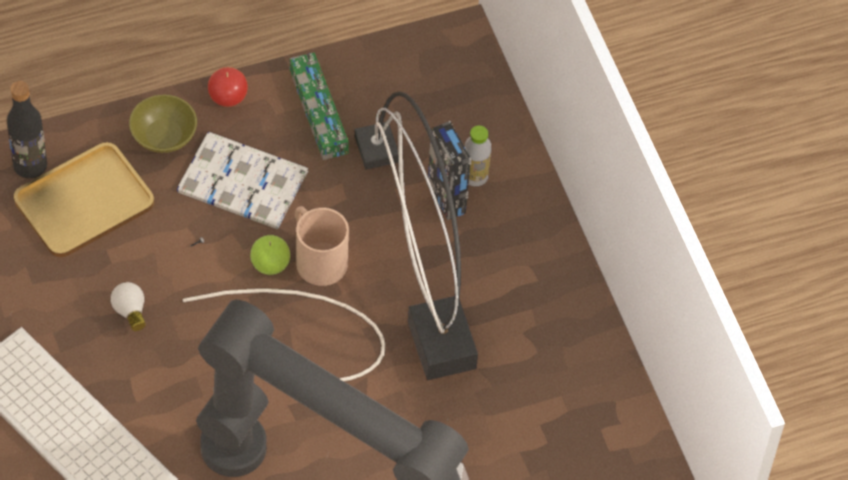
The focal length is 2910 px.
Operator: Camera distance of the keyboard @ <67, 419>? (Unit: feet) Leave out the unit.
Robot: 15.8
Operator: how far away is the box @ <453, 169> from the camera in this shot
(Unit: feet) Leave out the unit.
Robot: 16.2
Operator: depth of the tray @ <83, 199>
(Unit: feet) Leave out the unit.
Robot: 16.6
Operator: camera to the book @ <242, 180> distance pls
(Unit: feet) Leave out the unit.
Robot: 16.6
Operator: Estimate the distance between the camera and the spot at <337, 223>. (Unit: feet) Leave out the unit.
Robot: 16.2
